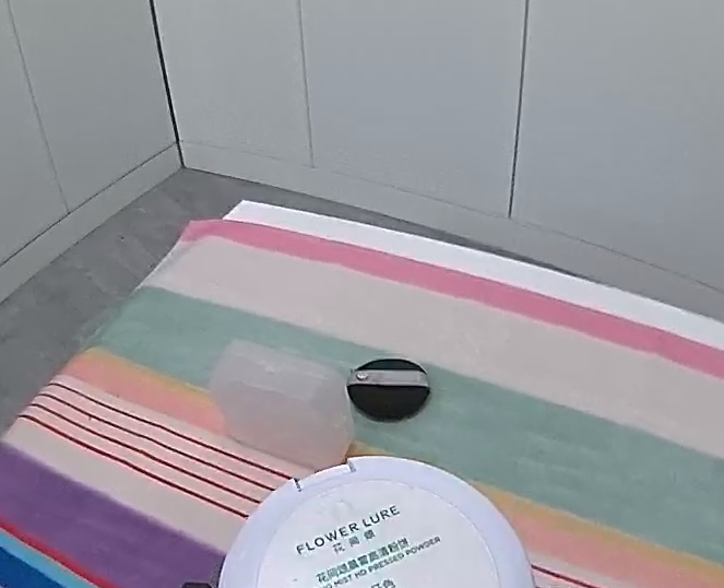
The range from the camera to the surface at (263,97) is 1.48 metres.
The surface at (329,374) lies at roughly 0.38 metres from the camera.
Out of the surface at (24,51) and the surface at (579,297), the one further from the camera is the surface at (24,51).
For the surface at (627,249) versus the surface at (146,304), the deeper object is the surface at (627,249).
The range from the camera to the surface at (232,9) is 1.37 metres.
A straight line from the surface at (146,304) to the surface at (579,297) would be 0.36 metres long.
The direct distance between the surface at (627,249) and the surface at (263,97) works out to 0.84 metres.
